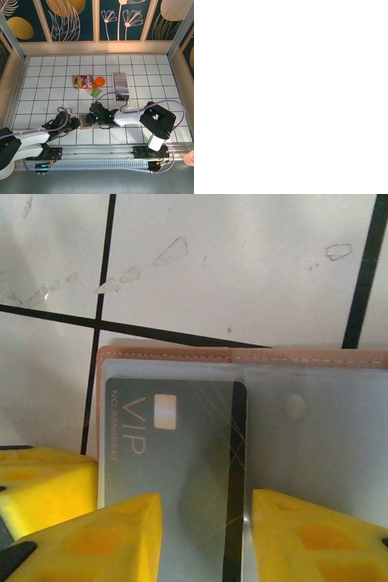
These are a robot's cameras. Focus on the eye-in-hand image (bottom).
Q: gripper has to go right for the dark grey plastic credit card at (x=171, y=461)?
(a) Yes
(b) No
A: (b) No
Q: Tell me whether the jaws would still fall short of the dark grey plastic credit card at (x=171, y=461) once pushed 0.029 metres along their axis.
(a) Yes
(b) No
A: (b) No
